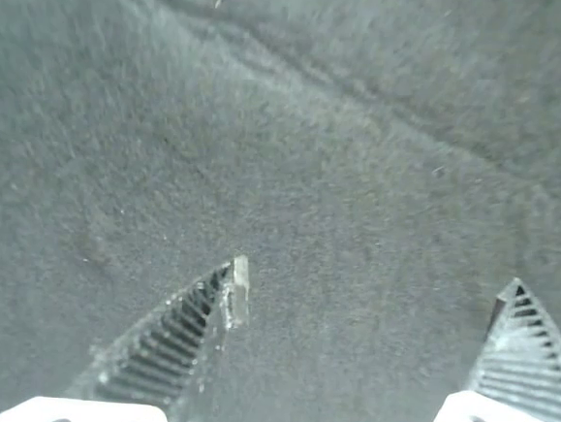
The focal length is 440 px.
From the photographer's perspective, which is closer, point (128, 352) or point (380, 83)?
point (128, 352)

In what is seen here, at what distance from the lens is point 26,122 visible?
142 millimetres

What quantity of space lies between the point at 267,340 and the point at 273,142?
73 mm

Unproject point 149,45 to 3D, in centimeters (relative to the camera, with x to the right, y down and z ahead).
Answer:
(-4.3, -5.5, 14.7)

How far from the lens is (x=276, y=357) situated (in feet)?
0.53

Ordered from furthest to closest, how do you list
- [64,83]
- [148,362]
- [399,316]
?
[399,316] > [64,83] > [148,362]

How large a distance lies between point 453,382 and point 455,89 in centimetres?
11.6

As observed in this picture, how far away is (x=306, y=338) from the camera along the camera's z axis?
0.536ft

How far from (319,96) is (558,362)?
11.0cm

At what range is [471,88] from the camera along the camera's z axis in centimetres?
16.8

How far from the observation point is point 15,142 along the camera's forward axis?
0.465ft

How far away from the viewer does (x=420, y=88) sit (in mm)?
164

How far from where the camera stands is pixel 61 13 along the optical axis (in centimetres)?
14.2

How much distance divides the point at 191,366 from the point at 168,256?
0.225 feet

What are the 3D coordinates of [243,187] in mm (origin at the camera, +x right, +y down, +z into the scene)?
(-13, -8, 155)

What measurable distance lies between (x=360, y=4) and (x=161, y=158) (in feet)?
0.29

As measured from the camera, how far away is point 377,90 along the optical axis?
0.16 m

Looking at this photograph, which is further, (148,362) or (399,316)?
(399,316)

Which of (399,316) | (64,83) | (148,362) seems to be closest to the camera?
(148,362)

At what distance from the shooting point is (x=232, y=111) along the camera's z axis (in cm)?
15.3

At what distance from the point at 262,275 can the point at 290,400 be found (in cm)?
4.9

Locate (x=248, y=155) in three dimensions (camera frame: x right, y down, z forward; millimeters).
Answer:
(-11, -19, 155)
